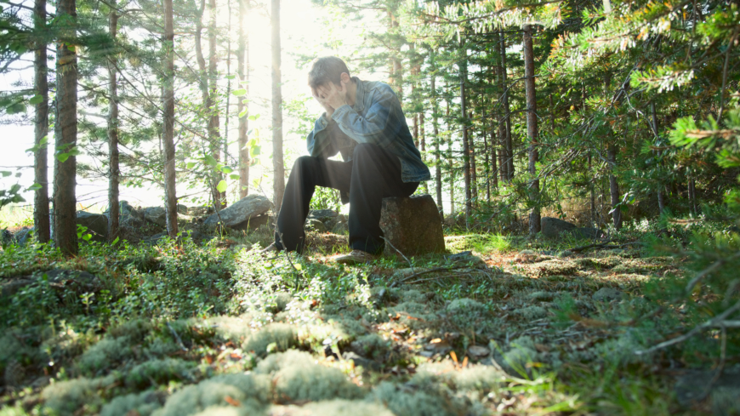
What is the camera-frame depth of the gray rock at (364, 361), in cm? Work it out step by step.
Opposite edges: (342, 354), (380, 369)
Physical span across the view ≈ 16.0 cm
Span in pixels = √((380 − 342)² + (369 − 354)²) = 41 px
Focal length ≈ 380 px
Distance from the camera = focal length × physical span ÷ span in pixels = 380 × 16.0 ÷ 41 = 148.3 cm
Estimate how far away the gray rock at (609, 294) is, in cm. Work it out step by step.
Opposite edges: (592, 294), (622, 293)
Physical span across the view ≈ 17.1 cm
Span in pixels = √((622 − 592)² + (294 − 293)²) = 30 px
Distance from the camera = focal length × physical span ÷ span in pixels = 380 × 17.1 ÷ 30 = 216.6 cm
